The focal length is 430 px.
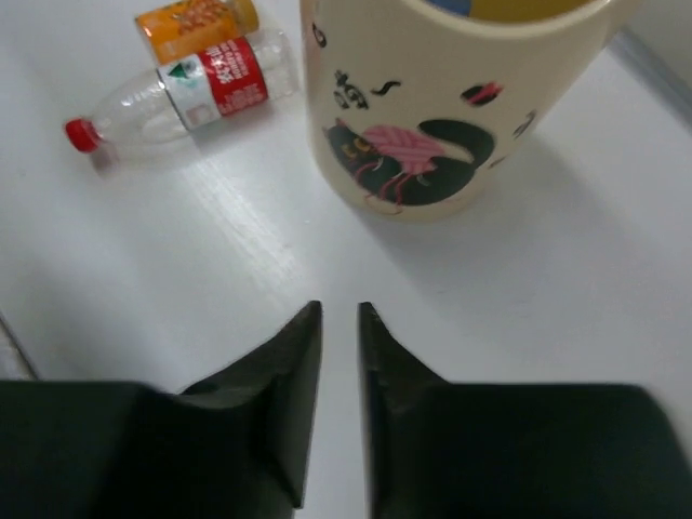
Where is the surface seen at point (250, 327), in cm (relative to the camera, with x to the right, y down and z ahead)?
(-9.9, 6.7, 40.0)

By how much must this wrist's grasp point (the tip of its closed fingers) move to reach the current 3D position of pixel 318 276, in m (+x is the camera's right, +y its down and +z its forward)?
(-0.031, 0.000, 0.267)

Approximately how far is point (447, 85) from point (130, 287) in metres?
0.338

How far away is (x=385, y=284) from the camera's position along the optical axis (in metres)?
0.419

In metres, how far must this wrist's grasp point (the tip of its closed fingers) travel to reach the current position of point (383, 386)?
0.074

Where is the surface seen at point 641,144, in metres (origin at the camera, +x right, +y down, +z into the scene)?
(0.325, -0.127, 0.476)

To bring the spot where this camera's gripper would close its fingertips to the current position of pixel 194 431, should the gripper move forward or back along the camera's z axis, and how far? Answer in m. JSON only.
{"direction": "back", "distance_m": 0.107}

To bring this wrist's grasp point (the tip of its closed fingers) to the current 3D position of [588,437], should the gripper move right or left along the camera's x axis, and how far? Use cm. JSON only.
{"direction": "right", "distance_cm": 2.4}

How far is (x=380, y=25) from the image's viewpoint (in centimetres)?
21.0

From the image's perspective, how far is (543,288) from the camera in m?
0.429

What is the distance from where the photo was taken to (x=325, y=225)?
16.91 inches

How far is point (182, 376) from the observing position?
38.5cm

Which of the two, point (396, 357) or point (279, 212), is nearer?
point (396, 357)

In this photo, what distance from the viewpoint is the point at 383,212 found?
0.417m

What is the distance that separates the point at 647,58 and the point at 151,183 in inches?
23.08

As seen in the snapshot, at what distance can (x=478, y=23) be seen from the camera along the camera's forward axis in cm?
19.0

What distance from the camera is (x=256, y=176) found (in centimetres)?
43.7

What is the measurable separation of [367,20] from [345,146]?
13.1 centimetres

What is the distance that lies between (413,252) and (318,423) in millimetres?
186

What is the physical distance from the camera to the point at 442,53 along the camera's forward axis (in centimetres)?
20.5

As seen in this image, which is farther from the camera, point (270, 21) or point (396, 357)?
point (270, 21)

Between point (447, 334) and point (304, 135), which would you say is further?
point (304, 135)

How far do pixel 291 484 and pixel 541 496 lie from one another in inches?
2.67

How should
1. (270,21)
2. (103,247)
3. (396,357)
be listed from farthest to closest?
1. (270,21)
2. (103,247)
3. (396,357)

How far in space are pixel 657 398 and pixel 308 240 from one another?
0.375 meters

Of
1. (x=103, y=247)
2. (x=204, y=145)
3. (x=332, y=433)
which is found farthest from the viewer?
(x=204, y=145)

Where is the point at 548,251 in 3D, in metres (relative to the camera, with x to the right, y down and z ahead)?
(0.200, -0.005, 0.438)
